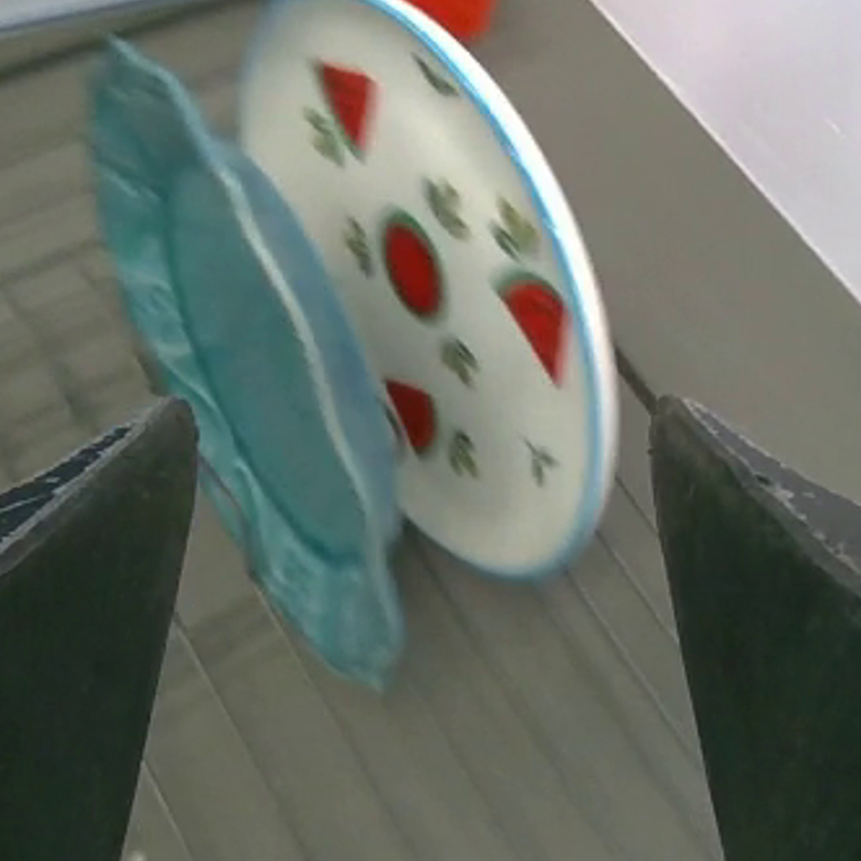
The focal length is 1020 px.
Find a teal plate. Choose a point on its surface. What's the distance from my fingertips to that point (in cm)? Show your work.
Where the fingertips would meet: at (423, 427), depth ≈ 14.9 cm
Teal plate: at (255, 372), depth ≈ 32.5 cm
Forward = object depth - fingertip depth = 32.5 - 14.9 = 17.6 cm
Right of the fingertips ≈ -5.8 cm
Down from the fingertips ≈ 0.6 cm
Distance = sqrt(forward^2 + right^2 + down^2) = sqrt(17.6^2 + (-5.8)^2 + 0.6^2) = 18.5 cm
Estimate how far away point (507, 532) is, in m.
0.326
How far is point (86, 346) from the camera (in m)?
0.423
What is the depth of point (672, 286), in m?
0.490
